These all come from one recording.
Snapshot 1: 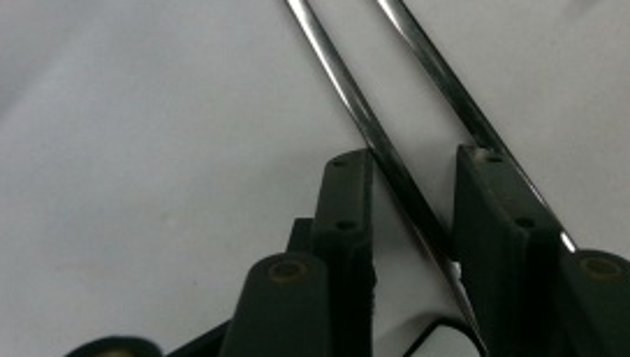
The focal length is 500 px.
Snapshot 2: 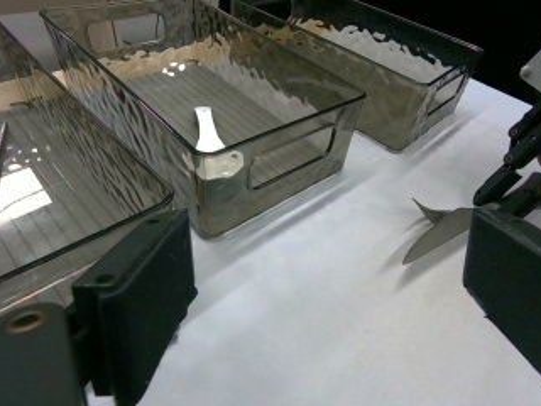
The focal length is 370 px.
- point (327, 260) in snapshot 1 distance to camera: 7.0 centimetres
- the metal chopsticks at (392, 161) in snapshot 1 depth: 10.7 centimetres
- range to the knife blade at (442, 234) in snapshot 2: 26.7 centimetres
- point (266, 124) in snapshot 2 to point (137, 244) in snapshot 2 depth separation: 29.6 centimetres
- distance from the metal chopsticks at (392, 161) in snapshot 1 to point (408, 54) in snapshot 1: 2.3 centimetres
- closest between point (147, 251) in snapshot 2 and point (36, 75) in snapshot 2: Point (147, 251) in snapshot 2
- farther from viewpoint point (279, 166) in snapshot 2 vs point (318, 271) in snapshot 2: Point (279, 166) in snapshot 2
